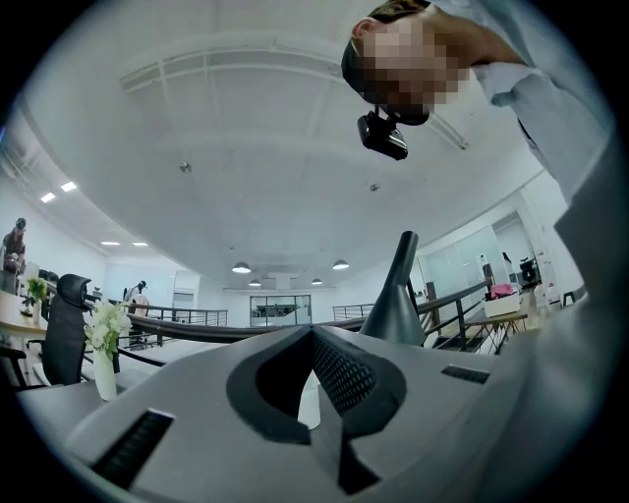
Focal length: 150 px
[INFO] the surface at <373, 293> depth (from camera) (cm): 590.6
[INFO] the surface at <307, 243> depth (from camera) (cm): 528.7
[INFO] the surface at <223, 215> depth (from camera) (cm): 351.1
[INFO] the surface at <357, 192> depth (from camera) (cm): 331.0
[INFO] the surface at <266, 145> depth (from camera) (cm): 214.3
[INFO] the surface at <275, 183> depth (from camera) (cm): 290.9
